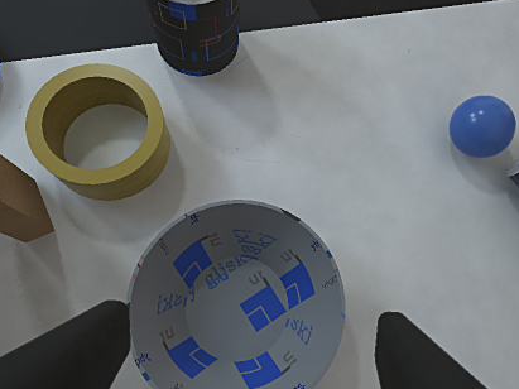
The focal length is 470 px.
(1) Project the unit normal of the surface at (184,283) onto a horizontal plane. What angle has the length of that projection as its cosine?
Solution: 36°.
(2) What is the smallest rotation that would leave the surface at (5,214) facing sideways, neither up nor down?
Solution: 0°.
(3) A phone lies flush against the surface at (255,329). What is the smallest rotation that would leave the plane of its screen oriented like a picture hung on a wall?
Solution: 90°.
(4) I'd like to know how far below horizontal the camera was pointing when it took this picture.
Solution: 74°.
